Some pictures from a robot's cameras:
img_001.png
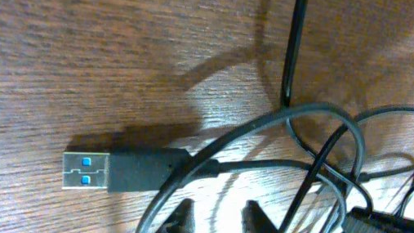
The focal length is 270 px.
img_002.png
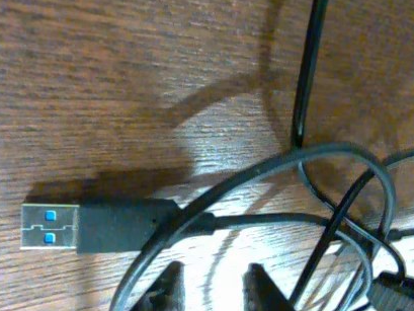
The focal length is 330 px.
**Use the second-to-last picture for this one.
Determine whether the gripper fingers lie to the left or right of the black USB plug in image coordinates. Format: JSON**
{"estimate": "right"}

